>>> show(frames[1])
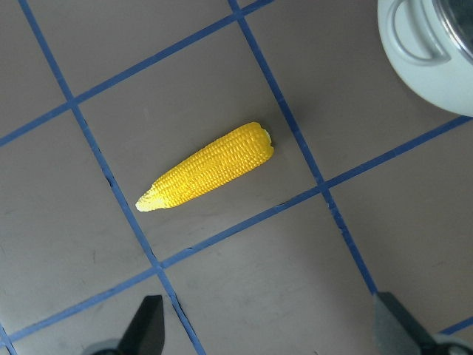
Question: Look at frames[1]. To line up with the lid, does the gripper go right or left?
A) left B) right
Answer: B) right

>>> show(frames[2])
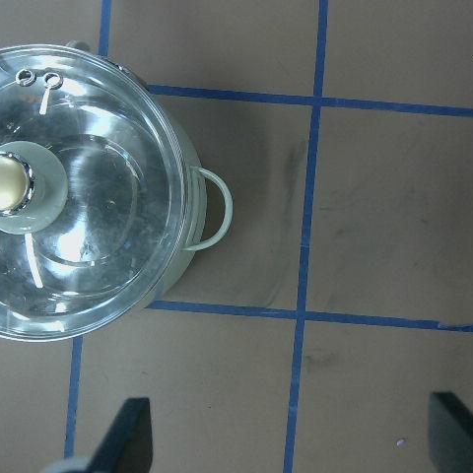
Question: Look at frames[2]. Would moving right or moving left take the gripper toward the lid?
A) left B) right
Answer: A) left

